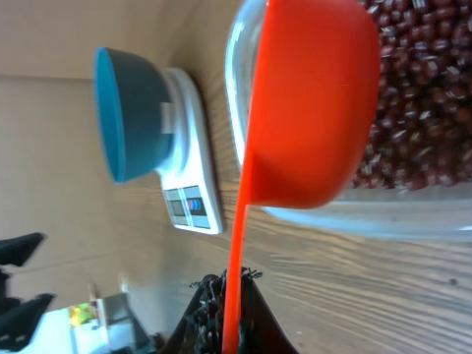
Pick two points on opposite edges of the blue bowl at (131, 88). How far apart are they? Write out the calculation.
Physical span ≈ 13.7 cm
Opposite edges: (126, 53), (143, 174)
Apparent span = √((143 - 126)² + (174 - 53)²) = 122 px
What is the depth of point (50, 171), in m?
1.040
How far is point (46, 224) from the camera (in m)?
1.031
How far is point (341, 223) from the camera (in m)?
0.125
